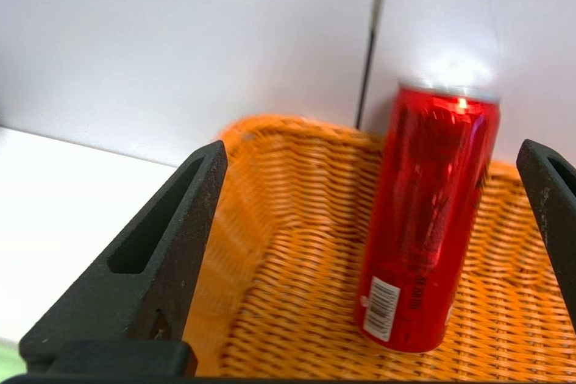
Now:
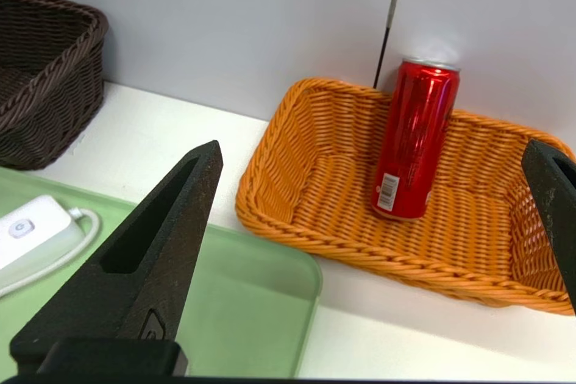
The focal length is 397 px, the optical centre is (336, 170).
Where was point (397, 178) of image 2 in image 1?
[395, 289]
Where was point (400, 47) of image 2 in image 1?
[393, 62]
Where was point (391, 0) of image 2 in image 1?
out of view
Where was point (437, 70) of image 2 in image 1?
[460, 101]
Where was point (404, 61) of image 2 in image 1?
[401, 87]
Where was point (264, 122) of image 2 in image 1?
hidden
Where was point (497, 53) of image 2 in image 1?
[559, 71]
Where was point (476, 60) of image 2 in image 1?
[522, 84]
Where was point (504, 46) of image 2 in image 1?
[573, 57]
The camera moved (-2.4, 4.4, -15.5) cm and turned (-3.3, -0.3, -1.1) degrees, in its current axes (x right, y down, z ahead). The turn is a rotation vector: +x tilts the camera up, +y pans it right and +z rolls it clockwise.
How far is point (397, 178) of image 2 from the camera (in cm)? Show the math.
Same point in image 1: (395, 289)
Lens distortion: small
Without the rotation = (395, 289) rotated by (3.3, 0.3, 1.1) degrees = (394, 266)
Shift in y = 266 - 178 = 88 px
Pixels from centre = 266 - 170 = 96 px
Depth = (focal length · move down - pixels from centre · move ahead) / shift = (397 · 4.4 - 96 · (-15.5)) / 88 = (1746.8 - (-1488)) / 88 = 3234.8 / 88 = 36.8 cm
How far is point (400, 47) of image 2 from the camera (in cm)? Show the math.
Same point in image 1: (393, 62)
Lens distortion: small
Without the rotation = (393, 62) rotated by (3.3, 0.3, 1.1) degrees = (398, 38)
Shift in y = 38 - 47 = -9 px, too small to triangulate
Depth ≈ 38.6 cm
